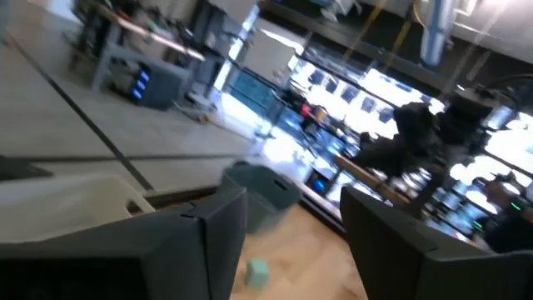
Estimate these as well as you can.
Estimate how much forward motion is left before the fingertips draw level with the teal cube at (256, 265). Report lengths in inches. Format: JSON
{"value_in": 9.7}

The teal cube at (256, 265) is the target. How far do I shift sideways and vertically to align (inches)? Format: JSON Use signs: + is right and down.
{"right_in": -1.3, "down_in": 10.3}

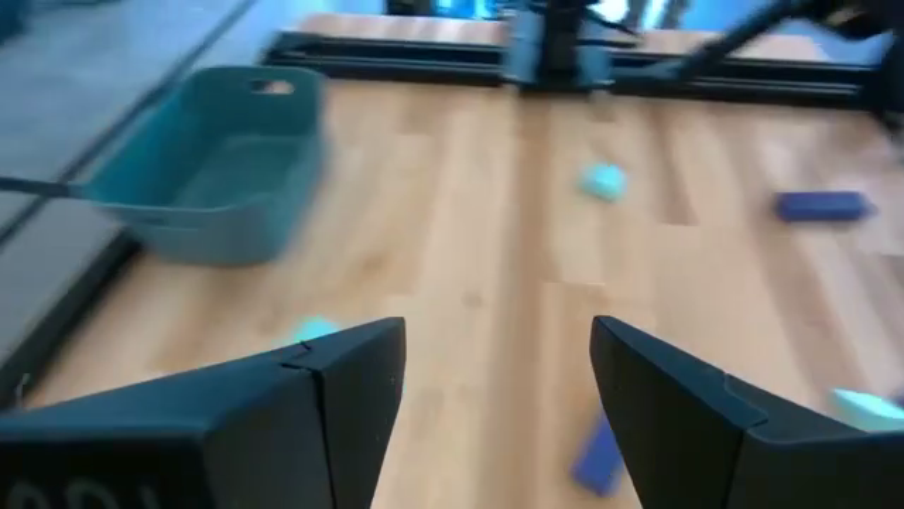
Estimate how much forward motion is left before the fingertips draw level with the teal bin at (208, 181). Report lengths in inches. Format: JSON
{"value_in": 14.1}

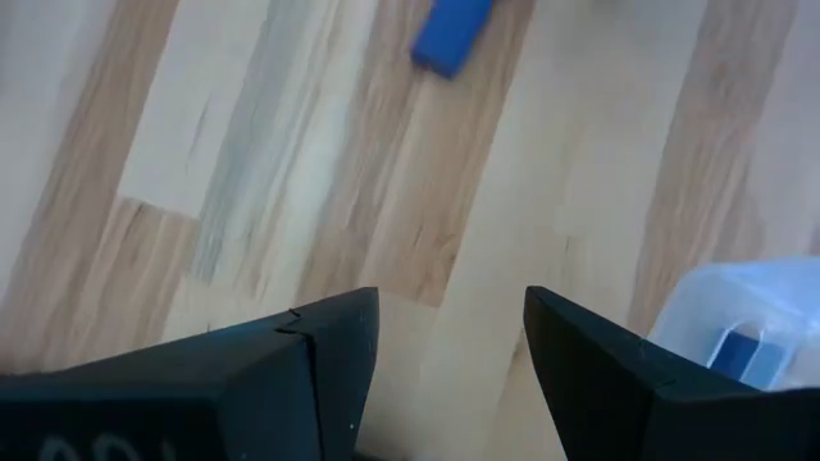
Estimate how much forward motion is left before the fingertips draw level with the dark blue block at (445, 33). Report lengths in inches. Format: JSON
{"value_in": 5.3}

